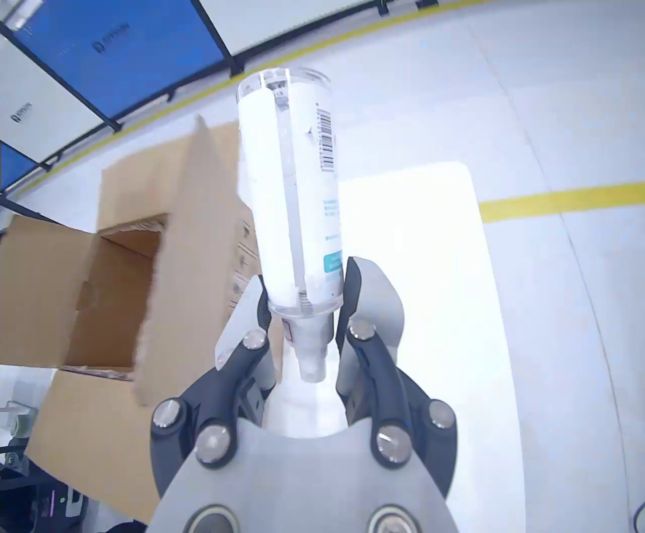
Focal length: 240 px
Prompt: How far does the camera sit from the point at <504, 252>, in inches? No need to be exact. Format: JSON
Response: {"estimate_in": 35}

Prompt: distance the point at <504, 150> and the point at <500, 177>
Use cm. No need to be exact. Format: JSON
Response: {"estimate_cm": 15}

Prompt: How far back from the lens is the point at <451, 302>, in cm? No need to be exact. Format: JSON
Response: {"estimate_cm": 33}

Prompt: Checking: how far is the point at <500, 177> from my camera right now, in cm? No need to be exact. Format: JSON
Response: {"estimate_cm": 100}

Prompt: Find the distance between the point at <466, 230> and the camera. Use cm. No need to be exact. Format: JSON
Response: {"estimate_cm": 36}

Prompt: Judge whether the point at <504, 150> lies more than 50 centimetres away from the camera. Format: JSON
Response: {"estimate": true}

